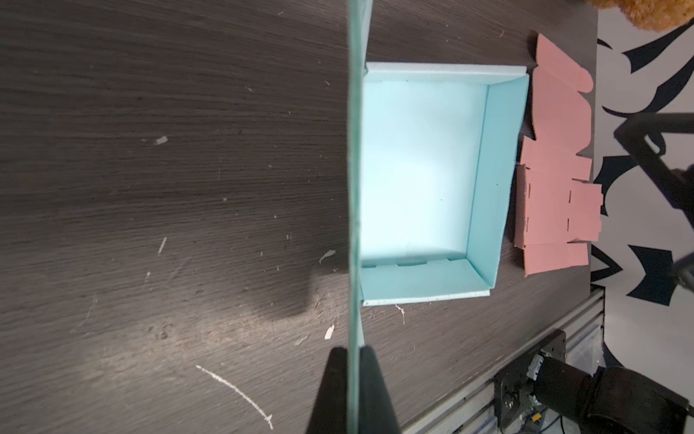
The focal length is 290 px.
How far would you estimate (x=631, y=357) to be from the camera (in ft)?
1.957

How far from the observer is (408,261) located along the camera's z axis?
25.3 centimetres

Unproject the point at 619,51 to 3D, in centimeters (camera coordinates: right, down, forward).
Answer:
(52.8, -30.0, 53.8)

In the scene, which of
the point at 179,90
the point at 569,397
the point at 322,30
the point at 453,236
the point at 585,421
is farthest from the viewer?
the point at 569,397

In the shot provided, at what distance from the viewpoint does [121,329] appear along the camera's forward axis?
16.7 cm

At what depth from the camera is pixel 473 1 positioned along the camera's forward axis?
311mm

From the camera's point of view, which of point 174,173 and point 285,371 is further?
point 285,371

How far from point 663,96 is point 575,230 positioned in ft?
0.918

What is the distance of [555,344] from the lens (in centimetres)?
47.2

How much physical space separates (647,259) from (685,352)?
0.524 ft

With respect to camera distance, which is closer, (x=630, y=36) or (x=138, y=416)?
(x=138, y=416)

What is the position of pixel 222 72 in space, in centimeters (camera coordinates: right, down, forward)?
(-7.9, -8.6, 18.1)

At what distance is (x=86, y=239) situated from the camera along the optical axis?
15.5cm

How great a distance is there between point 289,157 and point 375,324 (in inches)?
6.33

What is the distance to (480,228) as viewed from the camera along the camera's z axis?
23.5 cm

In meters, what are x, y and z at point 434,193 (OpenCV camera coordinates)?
(0.072, -0.019, 0.237)

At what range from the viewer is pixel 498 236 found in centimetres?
22.5

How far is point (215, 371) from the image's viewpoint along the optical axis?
0.649 feet

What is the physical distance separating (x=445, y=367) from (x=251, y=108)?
12.60 inches

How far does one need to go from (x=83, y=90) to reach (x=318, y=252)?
0.166 meters

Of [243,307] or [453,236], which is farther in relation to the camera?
[453,236]

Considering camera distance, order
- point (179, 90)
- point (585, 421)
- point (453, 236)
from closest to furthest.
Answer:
point (179, 90) < point (453, 236) < point (585, 421)

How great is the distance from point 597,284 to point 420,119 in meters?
0.657
